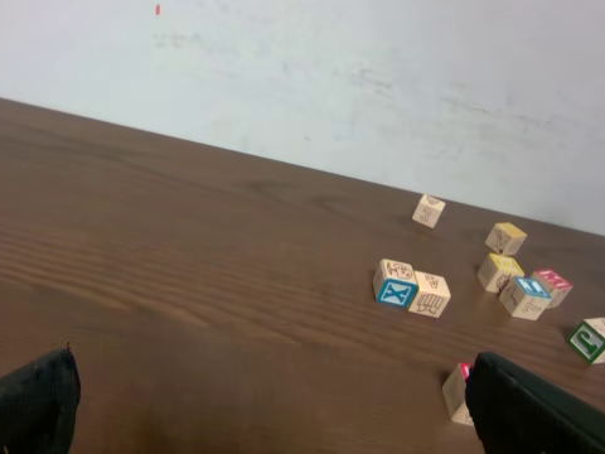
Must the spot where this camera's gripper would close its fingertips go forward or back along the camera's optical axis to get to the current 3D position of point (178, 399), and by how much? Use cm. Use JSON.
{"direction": "forward", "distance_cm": 16.3}

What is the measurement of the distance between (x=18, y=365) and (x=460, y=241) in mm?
486

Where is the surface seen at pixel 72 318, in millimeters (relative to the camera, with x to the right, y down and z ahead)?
(-168, 67, 287)

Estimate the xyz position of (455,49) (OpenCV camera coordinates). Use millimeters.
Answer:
(194, -226, 535)

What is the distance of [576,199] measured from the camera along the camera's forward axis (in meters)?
0.643

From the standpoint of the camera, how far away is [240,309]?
0.339 meters

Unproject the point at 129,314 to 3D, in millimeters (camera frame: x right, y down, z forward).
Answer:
(-133, 67, 304)

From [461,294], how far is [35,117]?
59.3 cm

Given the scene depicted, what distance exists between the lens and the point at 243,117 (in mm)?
578

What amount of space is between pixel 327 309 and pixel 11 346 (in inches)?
9.47

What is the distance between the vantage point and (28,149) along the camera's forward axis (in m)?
0.470

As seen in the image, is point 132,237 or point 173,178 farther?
point 173,178

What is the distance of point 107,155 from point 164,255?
21.2 centimetres

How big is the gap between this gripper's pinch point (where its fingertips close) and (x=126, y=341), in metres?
0.228

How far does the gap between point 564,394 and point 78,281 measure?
1.093 ft

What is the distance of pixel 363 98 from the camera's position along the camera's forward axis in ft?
1.855

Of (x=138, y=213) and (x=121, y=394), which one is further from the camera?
(x=138, y=213)

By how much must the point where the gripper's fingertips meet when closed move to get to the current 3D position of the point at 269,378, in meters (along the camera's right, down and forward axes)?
(-0.016, 0.074, 0.194)

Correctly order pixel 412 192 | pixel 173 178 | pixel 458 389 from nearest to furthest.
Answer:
pixel 458 389
pixel 173 178
pixel 412 192

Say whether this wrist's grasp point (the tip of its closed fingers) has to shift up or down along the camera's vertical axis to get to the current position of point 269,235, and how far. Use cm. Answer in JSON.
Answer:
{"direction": "up", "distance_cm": 2.5}

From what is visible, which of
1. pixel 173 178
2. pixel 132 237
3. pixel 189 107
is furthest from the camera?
pixel 189 107

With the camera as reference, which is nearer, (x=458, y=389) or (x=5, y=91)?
(x=458, y=389)

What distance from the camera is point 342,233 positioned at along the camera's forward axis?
484 mm

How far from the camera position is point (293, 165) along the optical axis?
2.002ft

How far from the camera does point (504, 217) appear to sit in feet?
2.103

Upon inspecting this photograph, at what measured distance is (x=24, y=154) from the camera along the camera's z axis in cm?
45.7

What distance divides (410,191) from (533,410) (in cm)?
58.1
